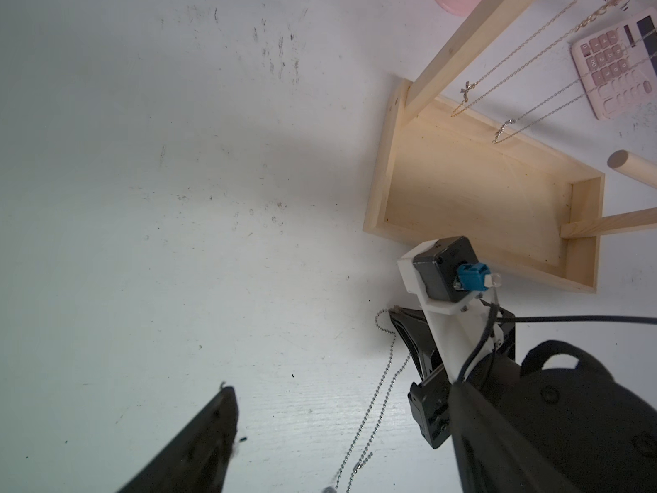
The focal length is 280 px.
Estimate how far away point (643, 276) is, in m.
0.43
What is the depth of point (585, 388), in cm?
11.5
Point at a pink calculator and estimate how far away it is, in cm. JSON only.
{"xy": [625, 76], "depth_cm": 42.3}
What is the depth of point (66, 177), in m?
0.23
